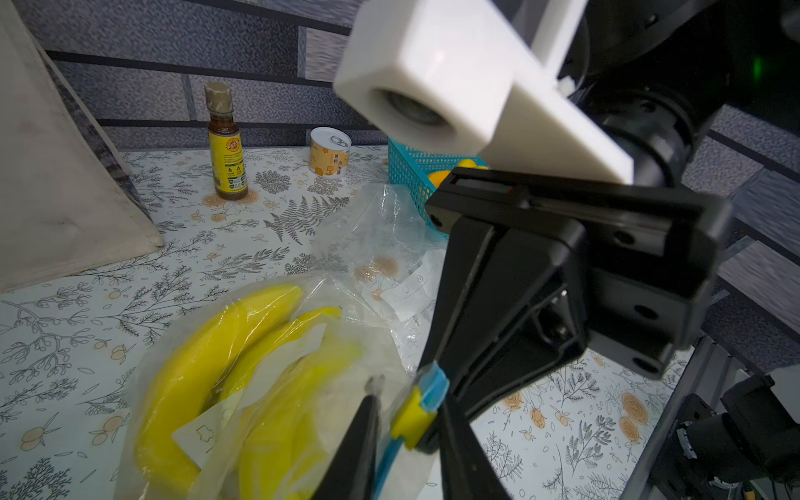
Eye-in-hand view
Judging by the image, how wide do you think the can is? [centimetres] Tell me briefly.
Just about 6.9 cm.
closer to camera: the banana at (179,391) or the can? Tell me briefly.
The banana is in front.
How much is the distance from the can at (329,155) to the banana at (179,391)? [centimetres] Tell me briefly.
That's roughly 40.9 cm.
